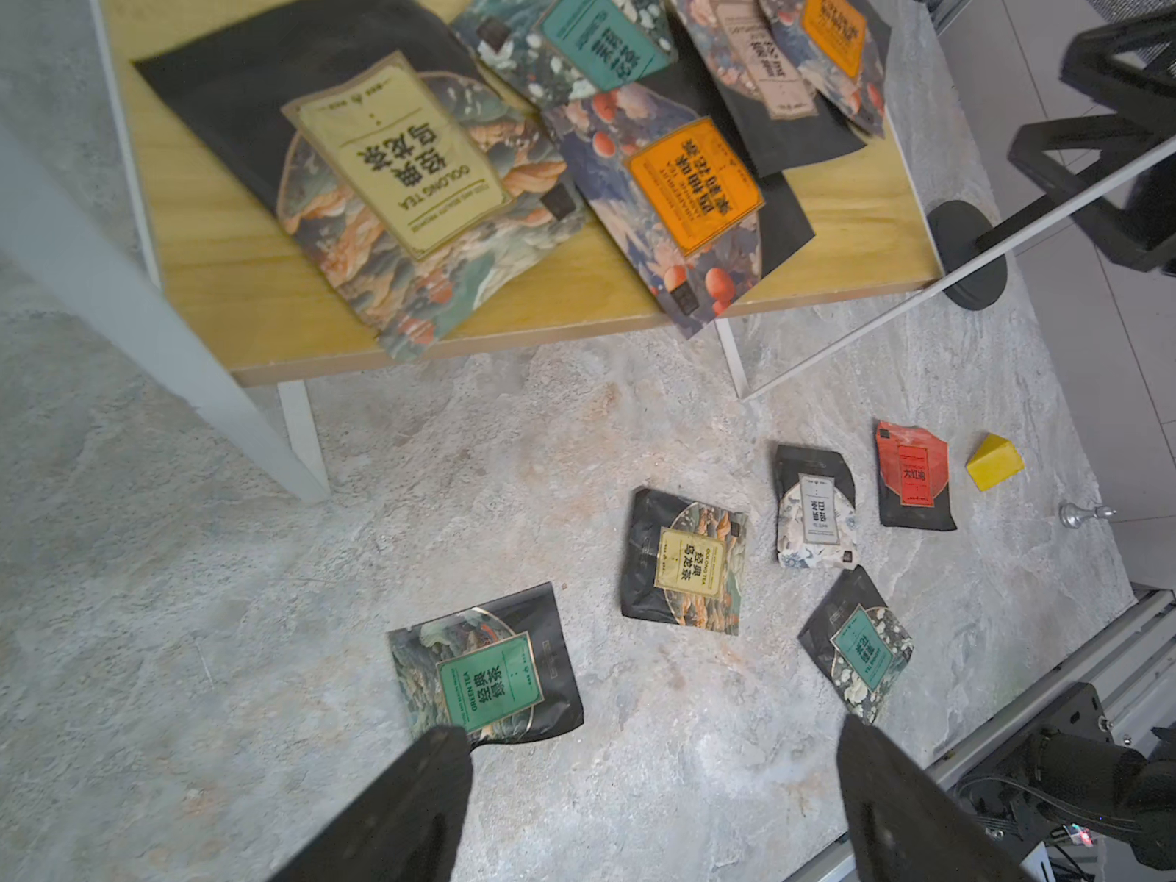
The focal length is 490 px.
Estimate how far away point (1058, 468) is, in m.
0.519
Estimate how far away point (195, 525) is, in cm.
23.0
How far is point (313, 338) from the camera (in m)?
0.123
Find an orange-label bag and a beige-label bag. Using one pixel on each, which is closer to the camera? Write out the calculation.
Orange-label bag: pixel (694, 187), depth ≈ 17.0 cm
Beige-label bag: pixel (399, 152), depth ≈ 13.4 cm
Comparison: 13.4 < 17.0
Closer: beige-label bag
